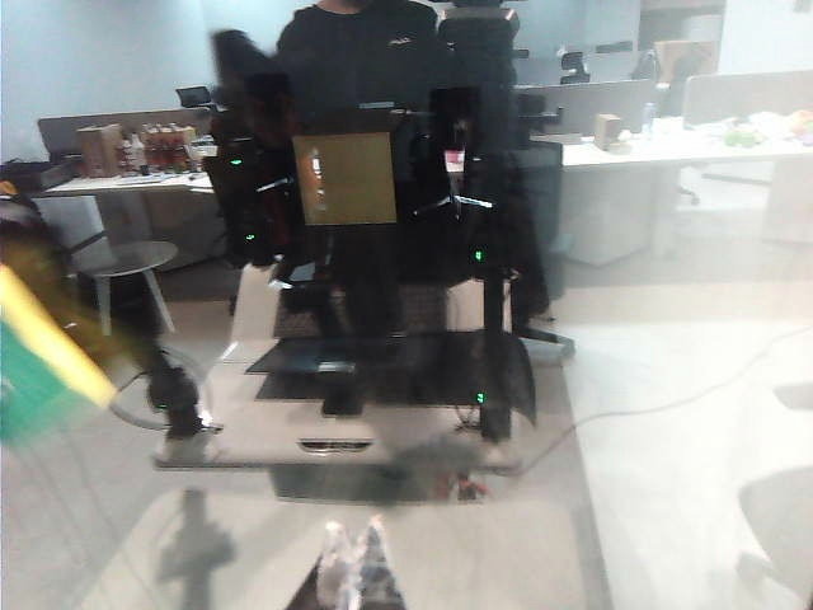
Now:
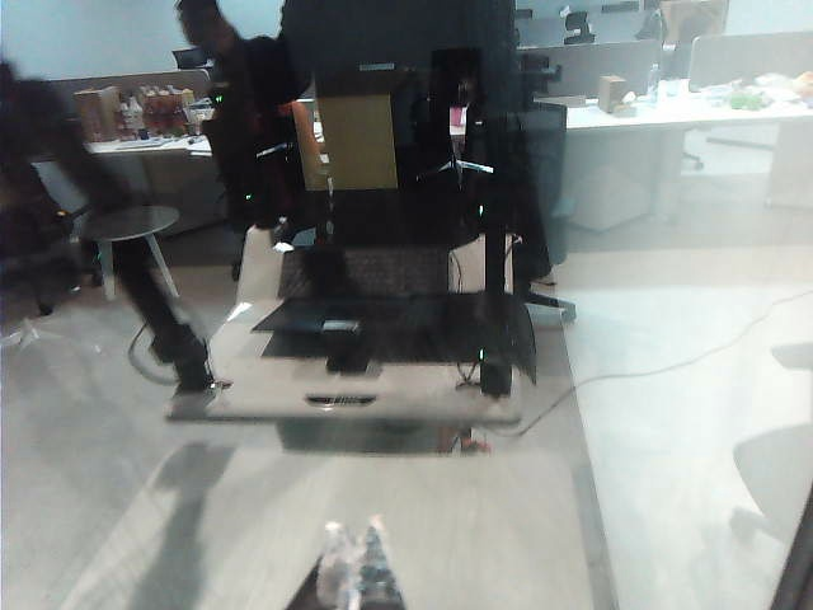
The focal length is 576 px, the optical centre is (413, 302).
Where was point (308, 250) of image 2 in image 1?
[304, 289]
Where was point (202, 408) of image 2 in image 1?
[192, 454]
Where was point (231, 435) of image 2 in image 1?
[222, 483]
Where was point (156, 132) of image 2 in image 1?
[157, 169]
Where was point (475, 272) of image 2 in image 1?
[474, 310]
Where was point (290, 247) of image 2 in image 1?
[286, 284]
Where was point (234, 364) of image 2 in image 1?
[226, 407]
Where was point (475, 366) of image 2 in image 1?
[474, 408]
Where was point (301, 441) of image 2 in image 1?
[294, 490]
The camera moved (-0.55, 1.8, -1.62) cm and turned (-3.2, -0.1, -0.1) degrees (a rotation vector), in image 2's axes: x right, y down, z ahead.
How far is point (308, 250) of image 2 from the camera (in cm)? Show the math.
Match in image 1: (304, 289)
Lens distortion: small
Corrected for the turn = (304, 289) rotated by (3.2, 0.1, 0.1) degrees = (305, 257)
Disparity in y = 257 - 250 = 7 px, too small to triangulate
Estimated depth ≈ 154.0 cm
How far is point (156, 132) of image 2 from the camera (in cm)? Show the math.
Match in image 1: (157, 169)
Lens distortion: small
Corrected for the turn = (157, 169) rotated by (3.2, 0.1, 0.1) degrees = (155, 134)
Disparity in y = 134 - 132 = 2 px, too small to triangulate
Estimated depth ≈ 375.9 cm
